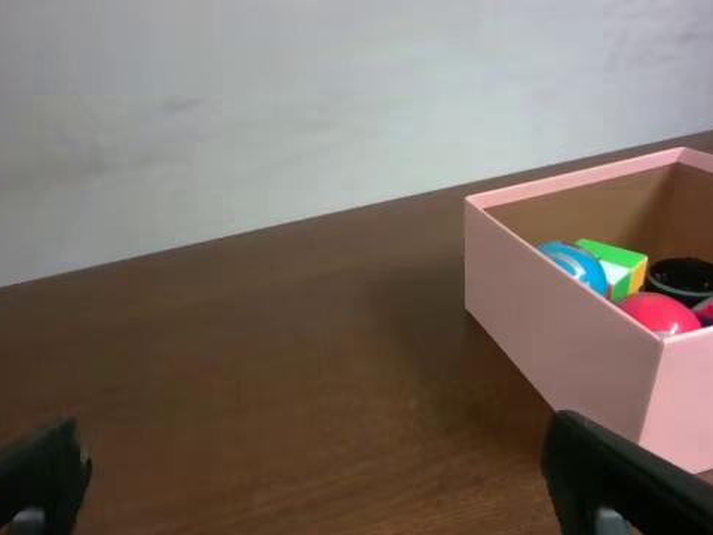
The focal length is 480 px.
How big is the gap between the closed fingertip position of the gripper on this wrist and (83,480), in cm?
4.7

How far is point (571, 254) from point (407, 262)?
20.0 centimetres

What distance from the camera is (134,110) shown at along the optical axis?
529 mm

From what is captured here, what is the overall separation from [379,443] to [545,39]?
0.54 metres

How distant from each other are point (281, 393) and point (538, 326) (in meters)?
0.18

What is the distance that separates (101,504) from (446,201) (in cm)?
49.0

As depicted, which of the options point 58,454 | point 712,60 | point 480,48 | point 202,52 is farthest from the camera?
point 712,60

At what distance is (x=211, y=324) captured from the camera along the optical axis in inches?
17.57

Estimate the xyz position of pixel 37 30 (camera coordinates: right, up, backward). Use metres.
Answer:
(-0.332, 0.247, -0.474)

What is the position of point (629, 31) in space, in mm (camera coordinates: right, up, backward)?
(344, 299, -634)

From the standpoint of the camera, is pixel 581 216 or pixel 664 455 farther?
pixel 581 216

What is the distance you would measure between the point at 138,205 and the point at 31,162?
0.409 ft

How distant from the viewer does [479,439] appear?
0.994 ft

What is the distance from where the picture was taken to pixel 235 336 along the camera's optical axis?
42.6cm

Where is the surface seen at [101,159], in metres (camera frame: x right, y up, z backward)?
(-0.299, 0.126, -0.542)

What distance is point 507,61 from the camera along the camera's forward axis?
2.009 feet

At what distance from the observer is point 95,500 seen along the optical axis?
11.44 inches

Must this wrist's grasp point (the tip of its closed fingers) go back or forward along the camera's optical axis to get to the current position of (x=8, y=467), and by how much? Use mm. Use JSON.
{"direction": "back", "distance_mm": 26}

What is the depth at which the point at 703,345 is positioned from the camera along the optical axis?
0.22 m

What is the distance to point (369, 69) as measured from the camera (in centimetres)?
57.4

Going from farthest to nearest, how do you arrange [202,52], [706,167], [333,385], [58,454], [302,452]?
[202,52] > [706,167] > [333,385] > [302,452] > [58,454]

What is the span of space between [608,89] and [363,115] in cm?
33.6

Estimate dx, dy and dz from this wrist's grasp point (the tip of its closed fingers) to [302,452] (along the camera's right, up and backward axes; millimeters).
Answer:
(-27, -85, -212)

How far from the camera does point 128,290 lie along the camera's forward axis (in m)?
0.53

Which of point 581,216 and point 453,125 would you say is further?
point 453,125

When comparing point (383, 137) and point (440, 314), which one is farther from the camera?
point (383, 137)

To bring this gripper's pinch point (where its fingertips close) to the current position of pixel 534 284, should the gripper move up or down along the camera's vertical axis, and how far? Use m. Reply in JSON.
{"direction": "up", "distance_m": 0.023}
